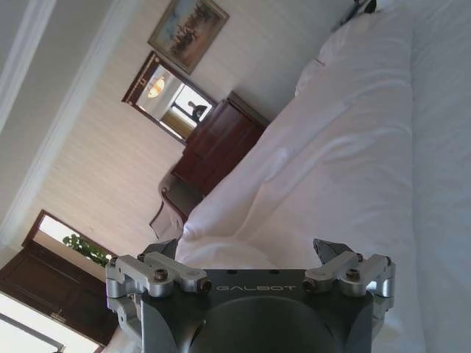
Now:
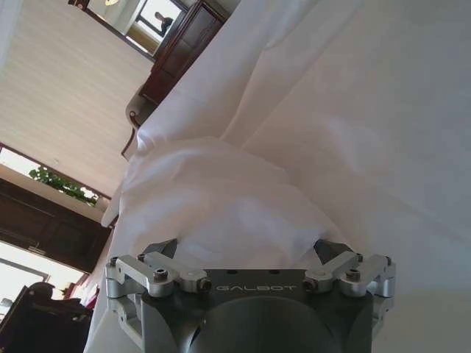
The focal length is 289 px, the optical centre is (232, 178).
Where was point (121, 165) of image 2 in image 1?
[147, 235]
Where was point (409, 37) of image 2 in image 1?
[334, 188]
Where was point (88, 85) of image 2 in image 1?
[127, 164]
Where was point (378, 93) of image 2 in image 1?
[318, 217]
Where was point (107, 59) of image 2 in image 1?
[146, 143]
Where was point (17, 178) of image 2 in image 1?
[51, 243]
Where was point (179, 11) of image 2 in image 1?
[210, 105]
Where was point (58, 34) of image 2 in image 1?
[109, 123]
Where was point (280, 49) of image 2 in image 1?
[273, 183]
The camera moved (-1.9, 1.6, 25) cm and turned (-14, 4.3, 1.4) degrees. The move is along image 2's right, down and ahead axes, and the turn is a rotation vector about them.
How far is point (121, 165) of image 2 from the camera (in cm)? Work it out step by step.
Same point in image 1: (147, 235)
Lens distortion: small
Corrected for the turn = (147, 235) rotated by (14, -4.3, -1.4) degrees = (125, 166)
Shift in x = 125 - 121 = 4 px, too small to triangulate
Depth by eye ≈ 430.1 cm
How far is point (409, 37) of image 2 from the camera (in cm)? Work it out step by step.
Same point in image 1: (334, 188)
Lens distortion: small
Corrected for the turn = (334, 188) rotated by (14, -4.3, -1.4) degrees = (311, 115)
Shift in x = 311 - 409 = -98 px
Pixels from centre = 311 - 232 = 79 px
Depth = (focal length × move right - pixels from centre × move ahead) / shift = (289 × (-1.9) - 79 × 25) / (-98) = (-549.1 - 1975) / (-98) = -2524.1 / (-98) = 25.8 cm
